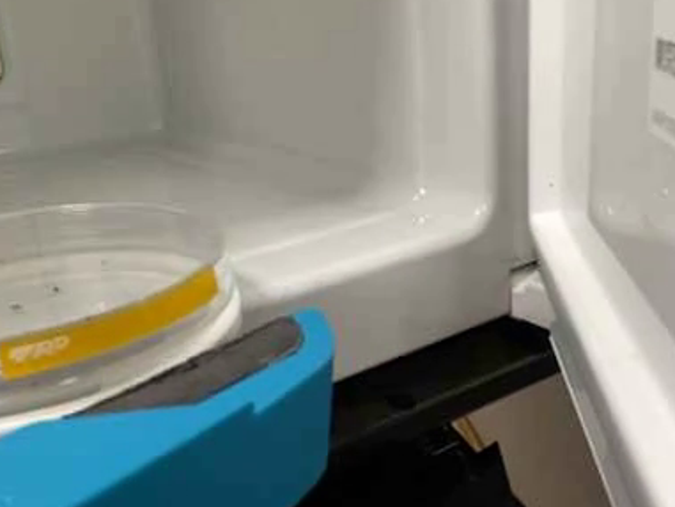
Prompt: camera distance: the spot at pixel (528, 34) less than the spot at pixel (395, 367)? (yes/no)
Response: yes

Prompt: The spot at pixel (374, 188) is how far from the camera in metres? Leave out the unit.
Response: 0.289

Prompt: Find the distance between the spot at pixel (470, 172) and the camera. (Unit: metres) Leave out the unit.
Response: 0.254

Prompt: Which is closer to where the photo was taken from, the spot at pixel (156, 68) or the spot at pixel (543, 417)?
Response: spot at pixel (543, 417)

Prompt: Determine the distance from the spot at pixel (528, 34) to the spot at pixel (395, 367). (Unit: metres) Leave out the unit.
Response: 0.105

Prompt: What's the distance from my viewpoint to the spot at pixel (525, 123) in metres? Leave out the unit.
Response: 0.234

